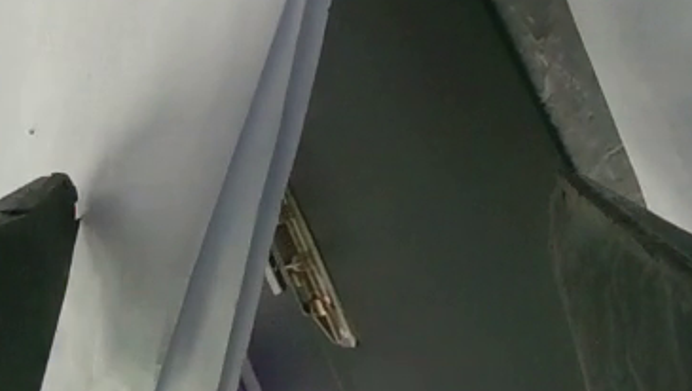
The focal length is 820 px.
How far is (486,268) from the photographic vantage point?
243mm

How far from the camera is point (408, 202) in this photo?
0.900ft

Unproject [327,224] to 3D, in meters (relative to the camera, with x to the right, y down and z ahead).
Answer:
(-0.009, 0.012, 0.361)

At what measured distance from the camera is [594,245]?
5.10 inches

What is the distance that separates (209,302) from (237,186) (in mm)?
19

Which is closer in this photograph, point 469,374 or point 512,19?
point 512,19

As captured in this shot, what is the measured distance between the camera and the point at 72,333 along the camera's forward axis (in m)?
0.158

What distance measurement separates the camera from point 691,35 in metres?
0.141

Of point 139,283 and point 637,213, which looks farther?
point 139,283

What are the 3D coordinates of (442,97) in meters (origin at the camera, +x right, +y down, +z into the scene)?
(0.027, -0.027, 0.227)

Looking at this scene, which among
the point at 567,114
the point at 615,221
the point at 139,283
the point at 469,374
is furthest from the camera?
the point at 469,374

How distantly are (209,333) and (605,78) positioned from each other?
9.3 cm

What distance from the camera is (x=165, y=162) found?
0.138m

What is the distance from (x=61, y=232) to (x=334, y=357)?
0.297 metres

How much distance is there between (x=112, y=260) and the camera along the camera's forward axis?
0.488 ft

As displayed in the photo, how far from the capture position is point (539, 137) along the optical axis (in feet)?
0.636

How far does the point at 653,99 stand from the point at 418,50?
0.086m

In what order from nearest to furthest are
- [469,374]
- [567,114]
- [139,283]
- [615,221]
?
[615,221]
[139,283]
[567,114]
[469,374]

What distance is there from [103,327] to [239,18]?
63 mm

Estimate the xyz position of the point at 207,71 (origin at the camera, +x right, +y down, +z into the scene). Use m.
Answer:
(-0.023, -0.020, 0.131)

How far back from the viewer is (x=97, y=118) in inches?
6.17

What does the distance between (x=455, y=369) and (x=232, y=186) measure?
18.2cm

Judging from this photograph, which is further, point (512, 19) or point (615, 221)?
point (512, 19)
